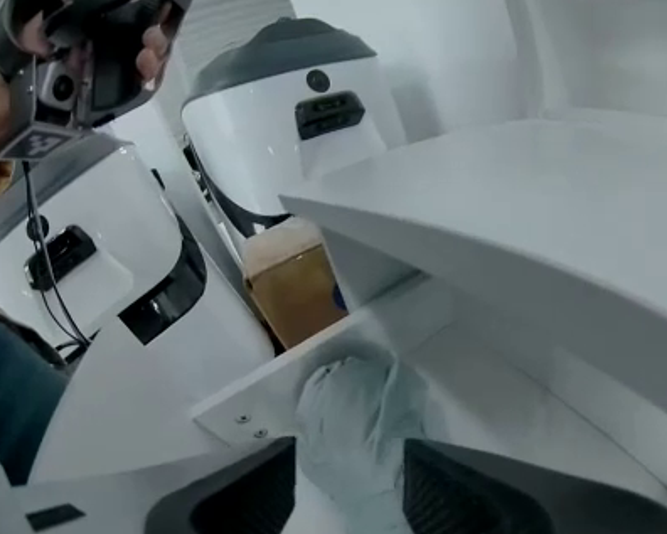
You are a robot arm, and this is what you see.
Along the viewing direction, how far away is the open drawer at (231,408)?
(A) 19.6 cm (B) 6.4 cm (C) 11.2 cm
A
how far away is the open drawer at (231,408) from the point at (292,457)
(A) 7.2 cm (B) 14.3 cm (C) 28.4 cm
B
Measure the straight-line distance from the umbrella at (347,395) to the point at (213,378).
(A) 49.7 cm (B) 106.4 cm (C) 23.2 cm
A
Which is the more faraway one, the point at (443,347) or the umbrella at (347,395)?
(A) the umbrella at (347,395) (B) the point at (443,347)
B
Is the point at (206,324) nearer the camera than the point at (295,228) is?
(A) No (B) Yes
A
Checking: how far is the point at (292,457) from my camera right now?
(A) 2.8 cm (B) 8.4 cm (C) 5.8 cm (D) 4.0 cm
B
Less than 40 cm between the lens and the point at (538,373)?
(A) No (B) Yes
B
